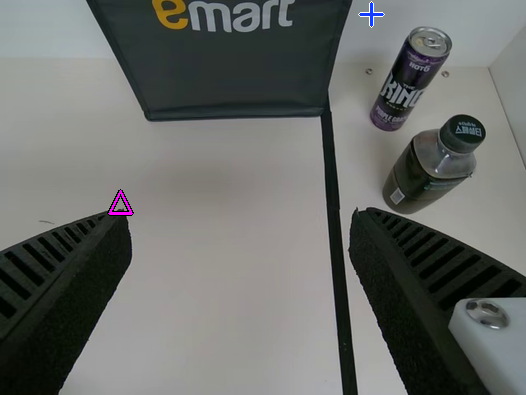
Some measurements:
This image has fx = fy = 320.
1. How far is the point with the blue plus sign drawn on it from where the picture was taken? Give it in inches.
20.0 in.
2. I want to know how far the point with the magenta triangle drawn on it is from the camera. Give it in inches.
Close to 18.4 in.
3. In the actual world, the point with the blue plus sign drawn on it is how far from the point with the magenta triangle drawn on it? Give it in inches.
Somewhere around 19.0 in.
